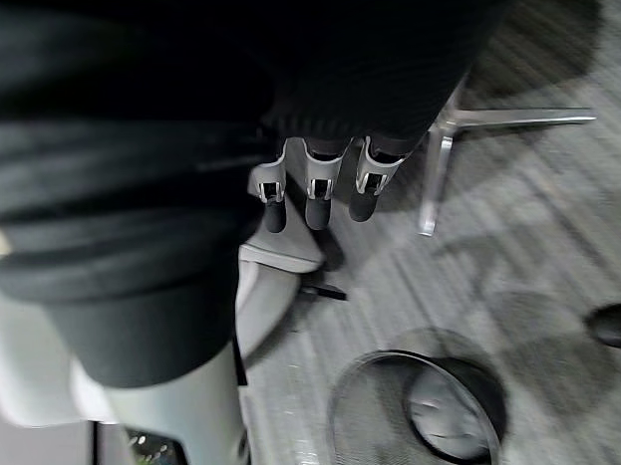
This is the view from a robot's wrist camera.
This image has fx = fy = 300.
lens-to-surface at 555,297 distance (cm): 49.3
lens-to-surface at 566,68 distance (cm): 55.7
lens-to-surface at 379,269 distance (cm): 71.4
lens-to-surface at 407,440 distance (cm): 55.5
